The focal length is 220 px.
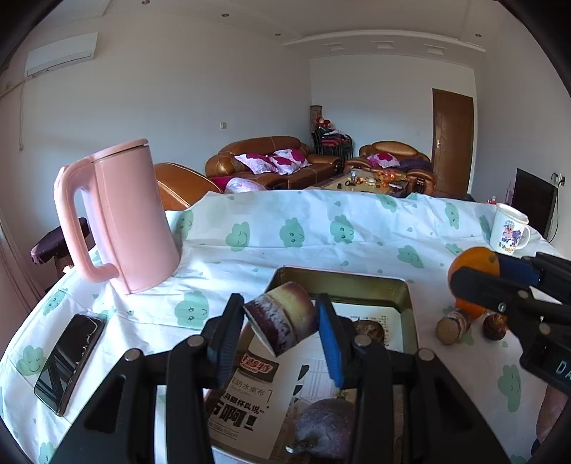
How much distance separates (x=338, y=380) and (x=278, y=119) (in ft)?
12.909

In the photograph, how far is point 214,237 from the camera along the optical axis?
0.390 metres

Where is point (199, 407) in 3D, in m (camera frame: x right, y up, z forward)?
(-0.023, -0.047, 0.047)

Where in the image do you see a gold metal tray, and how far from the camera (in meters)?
(343, 282), 0.236 meters

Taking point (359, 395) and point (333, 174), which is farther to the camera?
point (333, 174)

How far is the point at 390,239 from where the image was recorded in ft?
1.222

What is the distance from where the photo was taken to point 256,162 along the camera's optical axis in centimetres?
237.5

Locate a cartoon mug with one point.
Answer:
[508,234]

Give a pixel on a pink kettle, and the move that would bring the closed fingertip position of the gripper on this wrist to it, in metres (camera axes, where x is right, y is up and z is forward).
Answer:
(125, 222), offset (-0.209, 0.065, 0.110)

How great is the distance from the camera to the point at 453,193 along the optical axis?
10.429 ft

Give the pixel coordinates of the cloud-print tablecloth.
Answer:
[321, 232]

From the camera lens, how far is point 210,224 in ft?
1.294

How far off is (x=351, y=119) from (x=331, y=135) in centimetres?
67.2

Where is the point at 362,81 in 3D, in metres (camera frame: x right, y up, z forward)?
(1.654, 3.247, 3.227)

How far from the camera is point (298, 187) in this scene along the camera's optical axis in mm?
2466

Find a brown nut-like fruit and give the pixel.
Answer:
(495, 326)

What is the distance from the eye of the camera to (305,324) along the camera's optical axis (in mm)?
99

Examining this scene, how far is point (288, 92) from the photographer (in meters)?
3.361

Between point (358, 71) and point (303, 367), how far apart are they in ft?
16.113

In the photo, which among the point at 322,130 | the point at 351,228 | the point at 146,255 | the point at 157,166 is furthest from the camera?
the point at 322,130

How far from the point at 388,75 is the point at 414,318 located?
15.578 ft

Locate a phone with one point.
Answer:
(69,360)

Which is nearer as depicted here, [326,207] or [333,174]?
[326,207]
